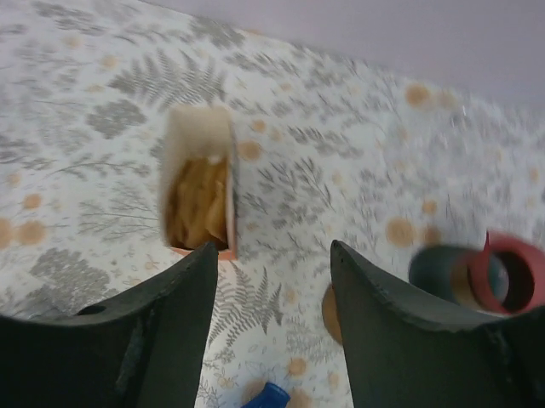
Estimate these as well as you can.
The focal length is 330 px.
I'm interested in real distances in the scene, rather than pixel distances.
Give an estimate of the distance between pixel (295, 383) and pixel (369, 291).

~34.3 cm

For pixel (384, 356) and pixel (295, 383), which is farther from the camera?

pixel (295, 383)

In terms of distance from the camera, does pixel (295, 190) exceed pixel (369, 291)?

yep

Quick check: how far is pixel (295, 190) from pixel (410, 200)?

Around 15.4 cm, point to point.

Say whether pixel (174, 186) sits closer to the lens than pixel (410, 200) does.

yep

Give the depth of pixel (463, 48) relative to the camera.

That's 41.8 cm.

